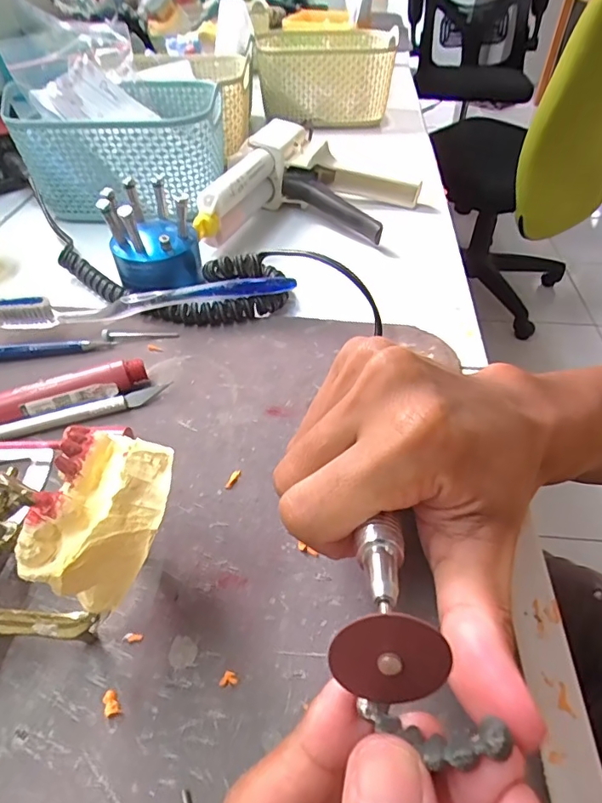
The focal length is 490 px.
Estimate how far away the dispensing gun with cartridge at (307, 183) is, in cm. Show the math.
Edges: (198, 195), (420, 192)
Actual size ≈ 18.4 cm
Size in pixels = √((420 - 198)² + (195 - 192)²) = 222 px
Depth = focal length × actual size / size in pixels = 490 × 18.4 / 222 = 40.6 cm
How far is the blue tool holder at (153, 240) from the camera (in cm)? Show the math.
Edges: (130, 176), (160, 290)
Actual size ≈ 8.1 cm
Size in pixels = √((160 - 130)² + (290 - 176)²) = 118 px
Depth = focal length × actual size / size in pixels = 490 × 8.1 / 118 = 33.6 cm
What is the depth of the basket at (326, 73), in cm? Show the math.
Edges: (254, 65), (395, 65)
Actual size ≈ 18.4 cm
Size in pixels = 395 - 254 = 141 px
Depth = focal length × actual size / size in pixels = 490 × 18.4 / 141 = 63.9 cm
